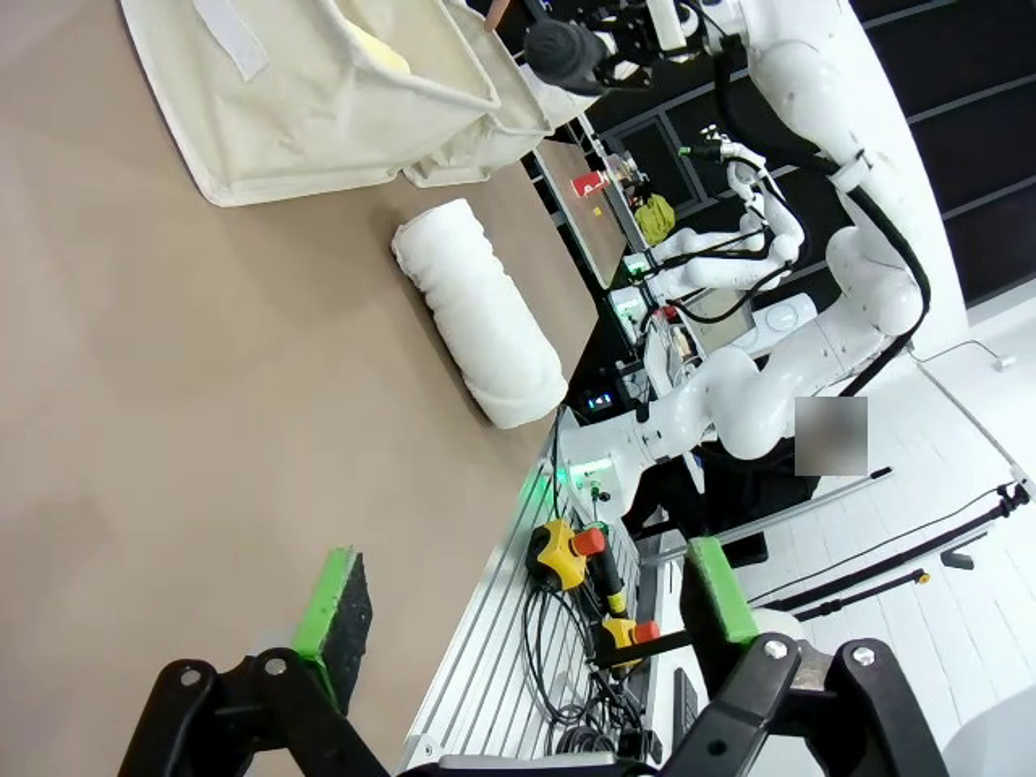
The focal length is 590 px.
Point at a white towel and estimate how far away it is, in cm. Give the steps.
Pixel: (483, 313)
Edges: (420, 214), (539, 418)
Apparent size = √((539 − 420)² + (418 − 214)²) = 236 px
True size ≈ 20.8 cm
Distance from the camera = focal length × true size / apparent size = 590 × 20.8 / 236 = 52.0 cm
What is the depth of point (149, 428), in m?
0.236
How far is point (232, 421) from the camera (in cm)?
28.4
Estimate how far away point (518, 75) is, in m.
0.778
